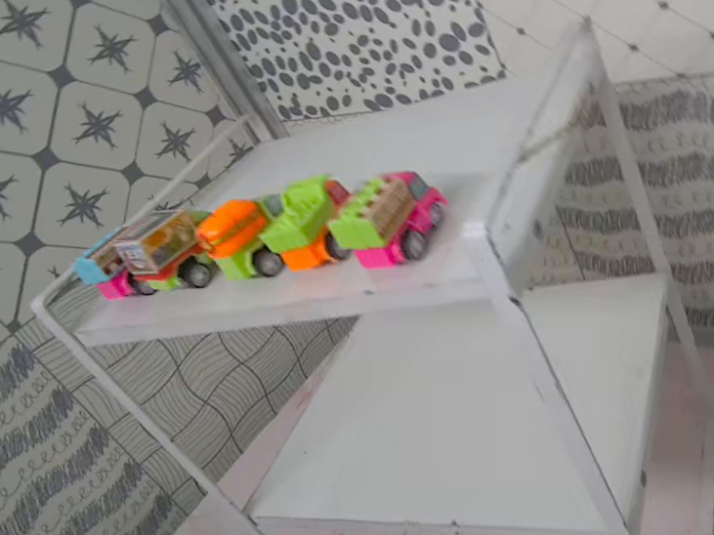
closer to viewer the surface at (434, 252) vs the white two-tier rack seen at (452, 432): The surface at (434, 252).
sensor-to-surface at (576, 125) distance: 33.4 cm.
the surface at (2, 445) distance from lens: 77.4 cm.
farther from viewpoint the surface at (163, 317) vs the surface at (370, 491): The surface at (370, 491).
